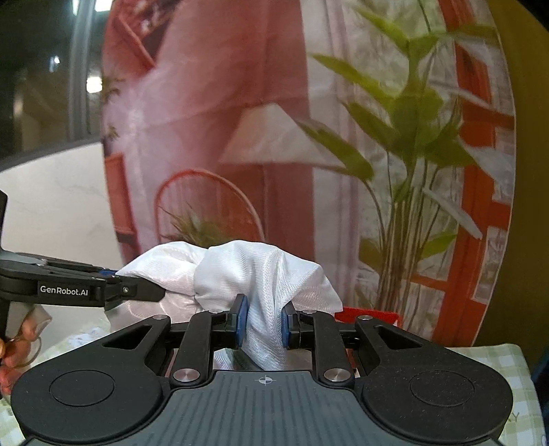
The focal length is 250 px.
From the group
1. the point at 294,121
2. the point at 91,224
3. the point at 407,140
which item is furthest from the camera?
the point at 91,224

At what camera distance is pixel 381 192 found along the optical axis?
41.6 cm

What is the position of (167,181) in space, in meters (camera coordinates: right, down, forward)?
(-0.274, -0.168, 0.697)

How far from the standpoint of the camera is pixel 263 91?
0.463 m

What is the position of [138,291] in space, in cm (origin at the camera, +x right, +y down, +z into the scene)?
(-9.8, 4.1, 18.5)

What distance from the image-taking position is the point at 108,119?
779mm

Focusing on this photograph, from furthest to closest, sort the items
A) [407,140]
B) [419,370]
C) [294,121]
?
[294,121]
[407,140]
[419,370]

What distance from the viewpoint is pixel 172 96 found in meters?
0.592

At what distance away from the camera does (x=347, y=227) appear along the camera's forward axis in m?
0.474

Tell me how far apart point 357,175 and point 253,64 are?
32.0cm

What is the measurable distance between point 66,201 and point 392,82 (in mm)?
1245

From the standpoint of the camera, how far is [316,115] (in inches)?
16.95

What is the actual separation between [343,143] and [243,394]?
0.452m

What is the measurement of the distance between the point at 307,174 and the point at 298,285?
0.386 meters

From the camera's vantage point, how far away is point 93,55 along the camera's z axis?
0.865m

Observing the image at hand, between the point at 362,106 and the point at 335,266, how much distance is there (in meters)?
0.318

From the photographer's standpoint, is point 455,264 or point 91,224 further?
point 91,224

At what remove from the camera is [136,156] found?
2.445 feet

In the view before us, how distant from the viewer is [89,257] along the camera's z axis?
3.301 feet

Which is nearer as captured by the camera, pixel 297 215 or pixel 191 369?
pixel 191 369

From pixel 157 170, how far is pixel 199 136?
0.207m

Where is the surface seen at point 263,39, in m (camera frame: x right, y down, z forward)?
(0.003, -0.419, 0.418)

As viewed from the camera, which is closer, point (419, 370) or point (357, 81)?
point (419, 370)
